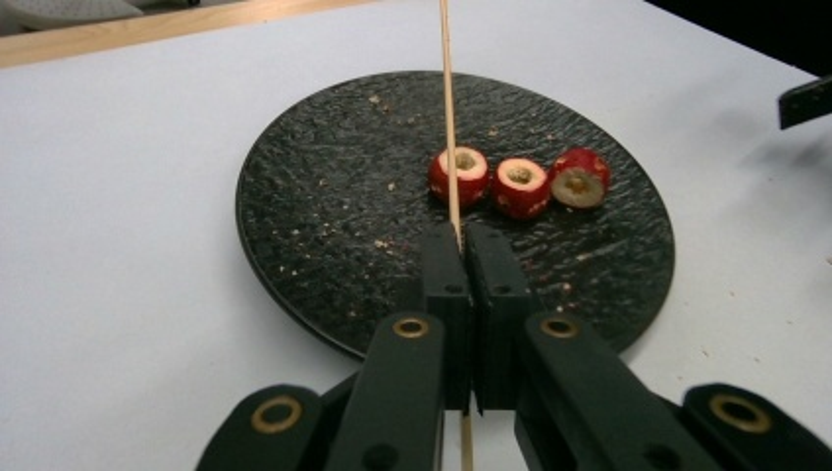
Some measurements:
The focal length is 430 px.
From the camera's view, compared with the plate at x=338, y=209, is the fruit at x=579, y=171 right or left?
right
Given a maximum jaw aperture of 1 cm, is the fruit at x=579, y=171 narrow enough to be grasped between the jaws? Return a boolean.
false
